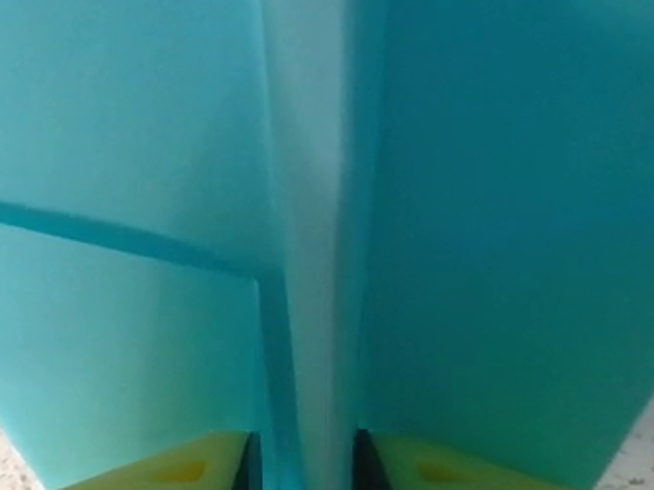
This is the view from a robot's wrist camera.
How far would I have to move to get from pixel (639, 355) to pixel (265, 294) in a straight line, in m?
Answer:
0.047 m.
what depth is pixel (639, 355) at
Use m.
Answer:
0.098 m.
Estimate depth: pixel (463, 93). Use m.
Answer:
0.090 m.
